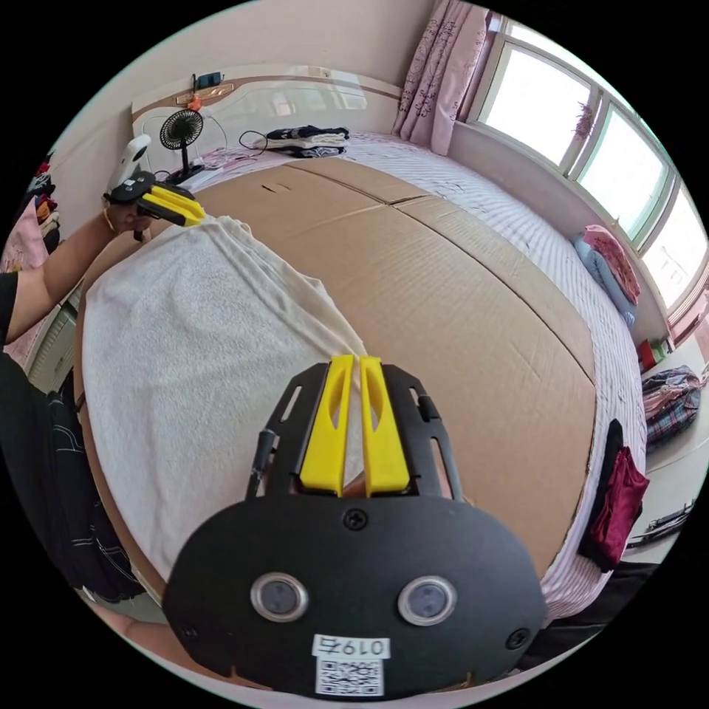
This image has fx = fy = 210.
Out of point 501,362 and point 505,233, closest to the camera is point 501,362.
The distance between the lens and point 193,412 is 22.0 cm.
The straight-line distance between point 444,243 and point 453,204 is 41.6 cm.
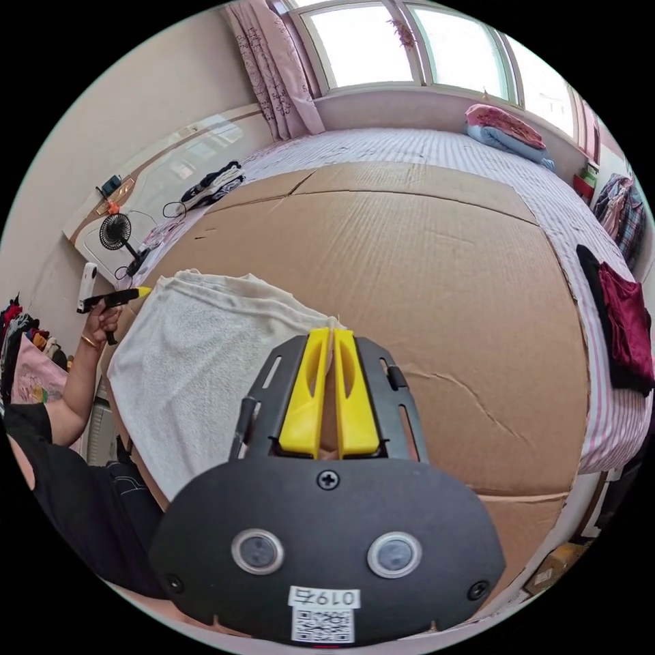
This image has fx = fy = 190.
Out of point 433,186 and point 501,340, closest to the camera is point 501,340.
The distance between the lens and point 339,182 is 58.6 cm.
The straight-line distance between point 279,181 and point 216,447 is 107.7 cm.
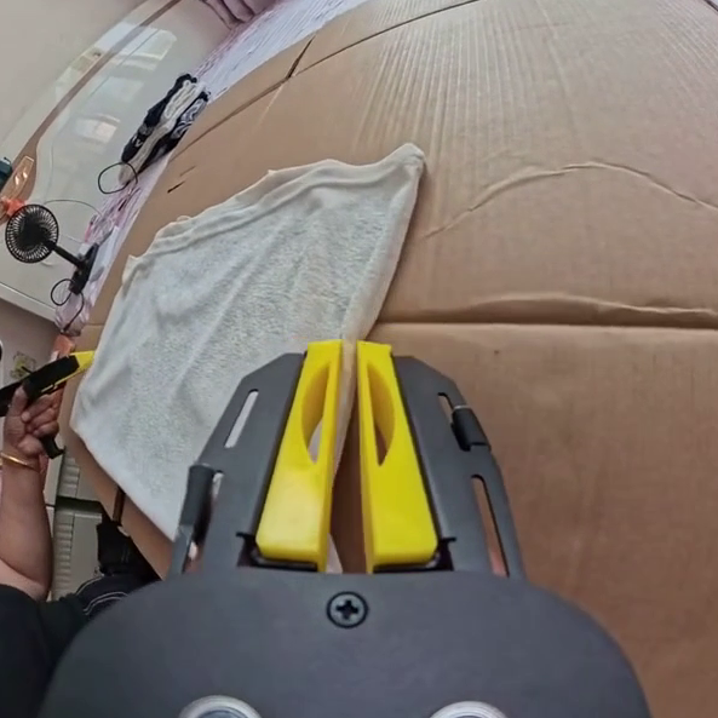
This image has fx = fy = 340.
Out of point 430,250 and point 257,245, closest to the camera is point 430,250.
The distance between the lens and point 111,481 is 47.1 cm.
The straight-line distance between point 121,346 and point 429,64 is 70.8 cm.
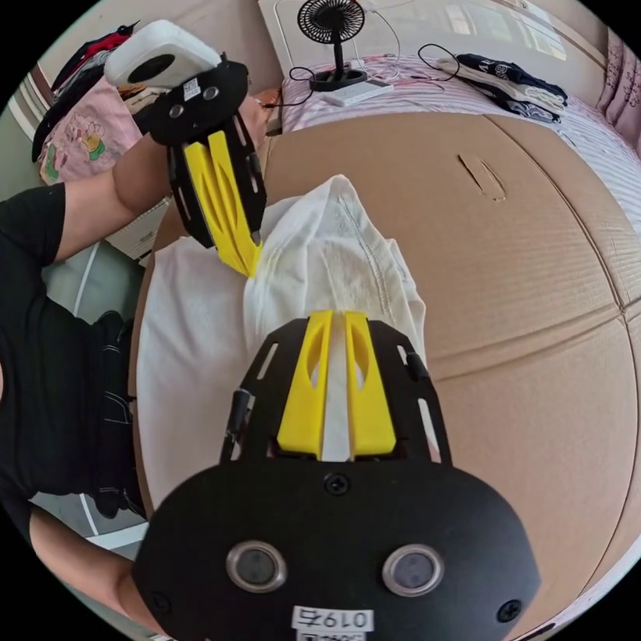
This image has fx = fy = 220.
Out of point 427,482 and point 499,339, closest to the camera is point 427,482.
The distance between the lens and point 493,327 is 23.3 cm.
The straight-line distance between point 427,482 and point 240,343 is 28.9 cm.
